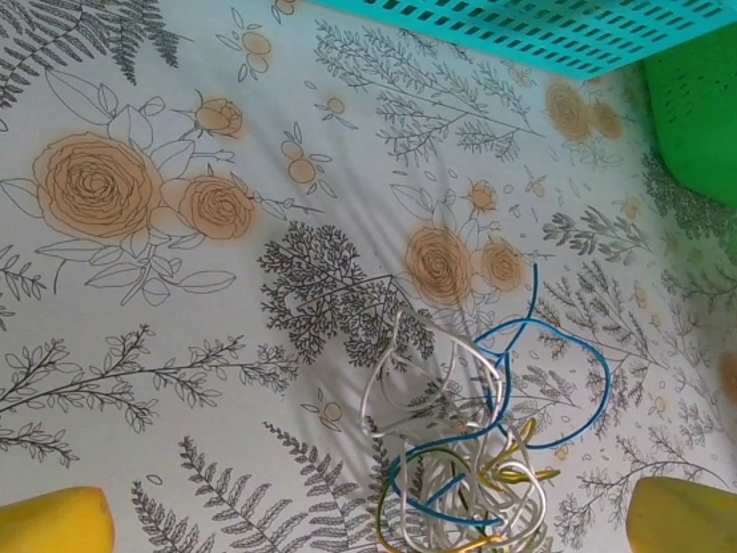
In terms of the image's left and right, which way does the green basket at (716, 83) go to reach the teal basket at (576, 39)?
left
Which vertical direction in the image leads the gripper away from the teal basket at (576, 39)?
down
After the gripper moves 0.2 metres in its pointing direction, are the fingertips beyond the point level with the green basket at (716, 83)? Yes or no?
No.
